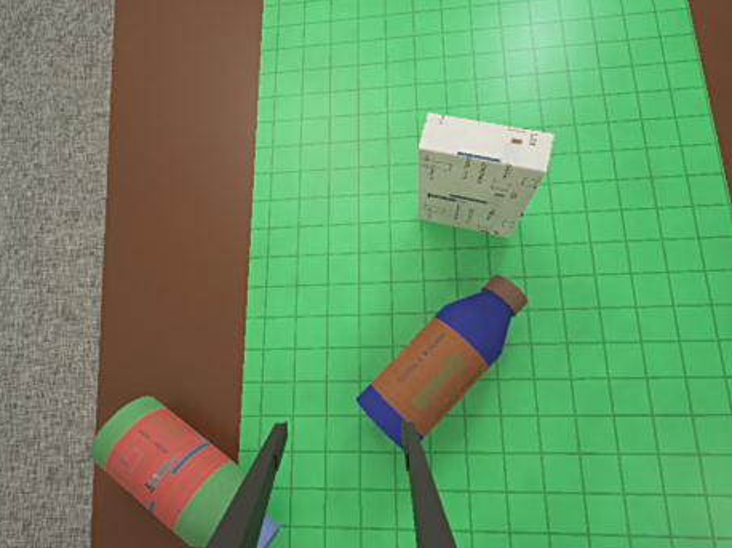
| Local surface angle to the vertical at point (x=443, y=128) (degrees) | 90 |
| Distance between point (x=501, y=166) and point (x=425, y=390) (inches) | 5.6 |
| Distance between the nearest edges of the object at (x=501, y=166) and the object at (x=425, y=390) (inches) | 1.6 |
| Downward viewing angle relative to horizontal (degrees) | 73 |
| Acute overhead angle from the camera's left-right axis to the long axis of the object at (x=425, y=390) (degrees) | 46 |
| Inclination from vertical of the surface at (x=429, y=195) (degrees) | 0 |
